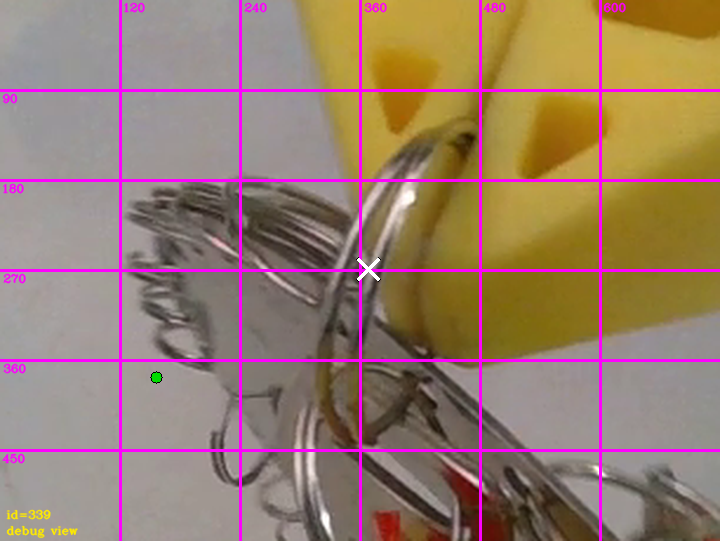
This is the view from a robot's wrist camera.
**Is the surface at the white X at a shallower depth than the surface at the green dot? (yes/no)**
yes

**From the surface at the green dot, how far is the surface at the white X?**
26.8 cm

